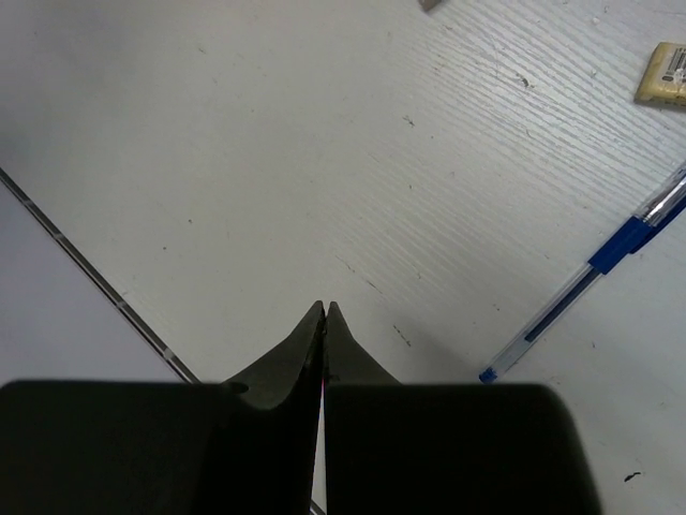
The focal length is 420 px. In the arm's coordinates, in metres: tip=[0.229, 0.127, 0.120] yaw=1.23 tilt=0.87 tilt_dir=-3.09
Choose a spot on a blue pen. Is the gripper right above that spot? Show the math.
Blue pen: pixel (584, 284)
Where the gripper would land: (409, 274)
Error right in the image: about 0.091 m
Error up in the image: about 0.000 m
Image right, in the arm's axes = (cos(yaw), sin(yaw)) = (cos(1.23), sin(1.23)) = (0.334, 0.942)
Image up, in the arm's axes = (-sin(yaw), cos(yaw)) = (-0.942, 0.334)
Move = error right * image right + error up * image up = 0.091 * (0.334, 0.942) + 0.000 * (-0.942, 0.334) = (0.030, 0.086) m
Target = tip + move = (0.229, 0.127) + (0.030, 0.086) = (0.259, 0.213) m
Distance to move = sqrt(0.030^2 + 0.086^2) = 0.091 m
Lined up (within 0.02 m)? 0.091 >= 0.02, so no
